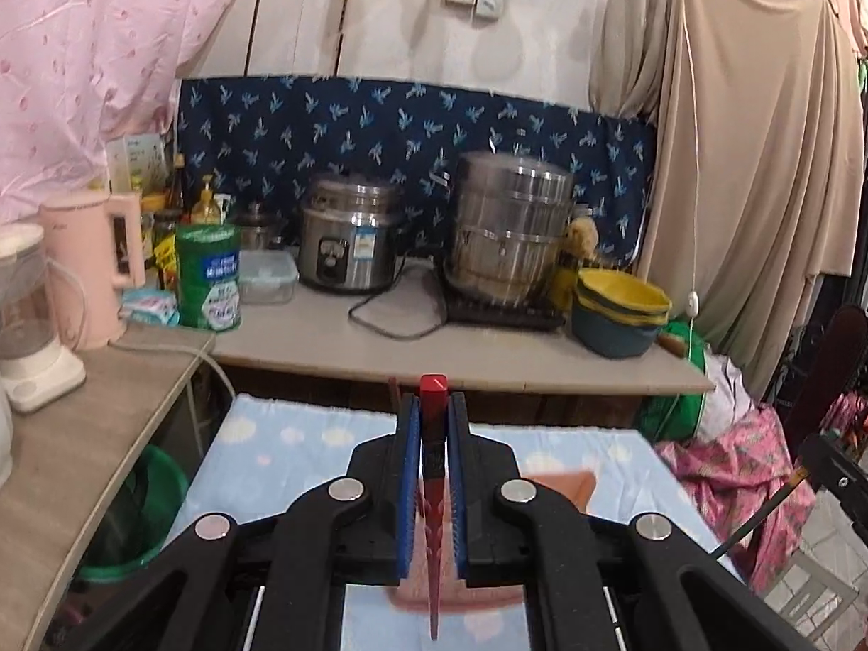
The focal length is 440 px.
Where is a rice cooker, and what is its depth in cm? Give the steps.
Position in the image: (350, 216)
Opposite edges: (345, 291), (354, 175)
Size in the image = sqrt((354 - 345)^2 + (291 - 175)^2) = 116 px
Physical size: about 26.4 cm
Depth = focal length * physical size / size in the image = 440 * 26.4 / 116 = 100.1 cm
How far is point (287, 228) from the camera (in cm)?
118.6
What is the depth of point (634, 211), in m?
1.185
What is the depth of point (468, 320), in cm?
96.2
